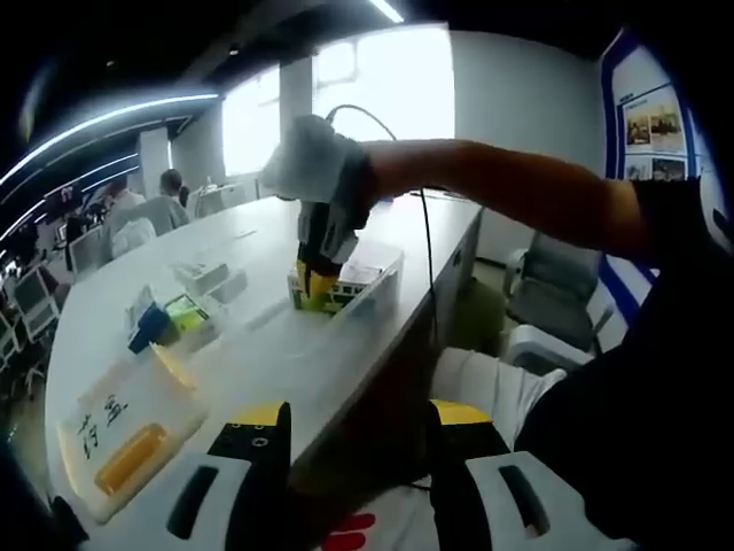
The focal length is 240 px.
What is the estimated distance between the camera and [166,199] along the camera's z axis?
100.0 centimetres

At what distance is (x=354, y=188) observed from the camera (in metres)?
0.205

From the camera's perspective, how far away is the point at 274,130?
2.466m

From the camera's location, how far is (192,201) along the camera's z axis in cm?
222.8

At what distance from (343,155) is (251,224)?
75.9 centimetres

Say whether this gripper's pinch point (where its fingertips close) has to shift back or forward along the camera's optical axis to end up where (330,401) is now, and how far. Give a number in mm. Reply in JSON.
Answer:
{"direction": "forward", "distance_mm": 85}

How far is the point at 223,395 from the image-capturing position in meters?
0.203

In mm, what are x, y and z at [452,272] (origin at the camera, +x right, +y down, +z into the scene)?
(229, -49, 602)

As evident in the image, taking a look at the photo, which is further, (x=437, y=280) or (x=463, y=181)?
(x=437, y=280)

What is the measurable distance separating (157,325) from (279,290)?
8.19 inches

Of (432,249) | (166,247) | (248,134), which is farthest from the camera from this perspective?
(248,134)

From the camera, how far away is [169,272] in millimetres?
471

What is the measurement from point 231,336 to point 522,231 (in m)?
2.264

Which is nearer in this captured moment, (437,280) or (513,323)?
(437,280)

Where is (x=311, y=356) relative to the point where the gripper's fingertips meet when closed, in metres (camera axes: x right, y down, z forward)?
(-0.057, 0.022, 0.136)

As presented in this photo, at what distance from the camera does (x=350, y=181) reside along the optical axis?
0.643 ft

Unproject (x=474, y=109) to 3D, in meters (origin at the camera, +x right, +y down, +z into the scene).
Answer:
(0.913, -1.513, 1.438)

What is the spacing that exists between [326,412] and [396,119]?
93.73 inches

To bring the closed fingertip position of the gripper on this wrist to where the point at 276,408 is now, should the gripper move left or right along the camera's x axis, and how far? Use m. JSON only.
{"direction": "left", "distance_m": 0.036}

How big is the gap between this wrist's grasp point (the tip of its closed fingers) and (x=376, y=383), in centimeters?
14.6

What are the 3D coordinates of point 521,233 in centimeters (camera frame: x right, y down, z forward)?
(140.4, -51.9, 179.9)

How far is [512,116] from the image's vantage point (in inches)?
51.52

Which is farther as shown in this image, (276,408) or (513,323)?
(513,323)

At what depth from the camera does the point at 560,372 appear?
0.297m

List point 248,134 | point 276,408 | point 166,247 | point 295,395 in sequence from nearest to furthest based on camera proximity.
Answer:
point 276,408, point 295,395, point 166,247, point 248,134

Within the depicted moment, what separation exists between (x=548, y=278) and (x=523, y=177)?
1162 mm

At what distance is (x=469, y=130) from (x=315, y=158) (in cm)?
209.3
